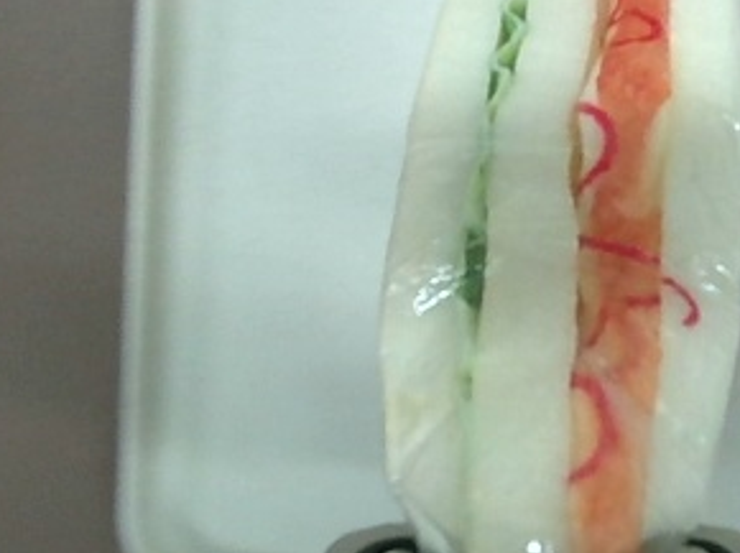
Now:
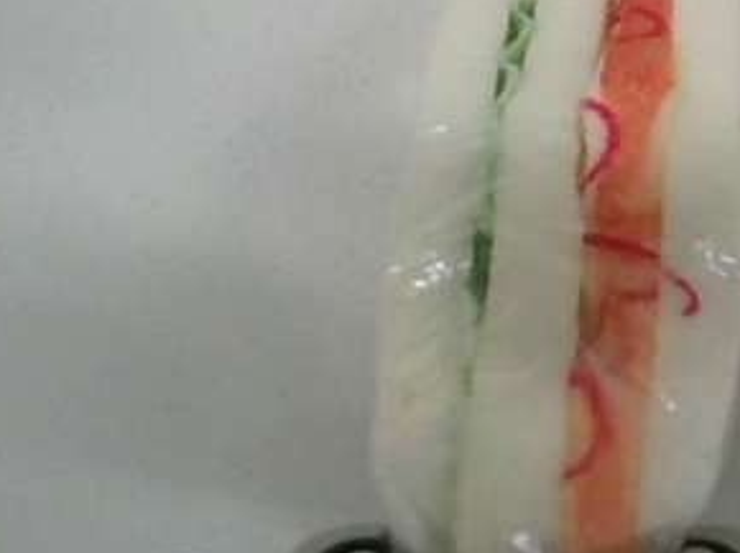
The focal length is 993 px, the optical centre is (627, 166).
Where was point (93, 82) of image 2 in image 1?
[404, 147]
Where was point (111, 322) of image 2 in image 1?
hidden
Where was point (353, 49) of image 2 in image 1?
hidden
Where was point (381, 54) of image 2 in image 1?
hidden
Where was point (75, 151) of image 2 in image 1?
[391, 198]
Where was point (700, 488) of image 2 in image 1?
moved
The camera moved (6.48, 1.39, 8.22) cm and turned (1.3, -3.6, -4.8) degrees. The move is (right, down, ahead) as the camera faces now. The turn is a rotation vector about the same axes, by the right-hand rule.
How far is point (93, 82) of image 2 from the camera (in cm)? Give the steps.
Match in image 1: (404, 147)
Lens distortion: small
Corrected for the turn = (404, 147) rotated by (-1.3, 3.6, 4.8) degrees = (470, 154)
Parallax in x = 470 - 93 = 377 px
Pixels from centre = 470 - 627 = -157 px
Depth = (focal length · move right - pixels from centre · move ahead) / parallax = (993 · 6.48 - (-157) · 8.22) / 377 = (6434.64 - (-1290.54)) / 377 = 7725.18 / 377 = 20.5 cm
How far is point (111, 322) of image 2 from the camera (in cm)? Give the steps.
Match in image 1: hidden, so can't triangulate
Depth ≈ 21.2 cm
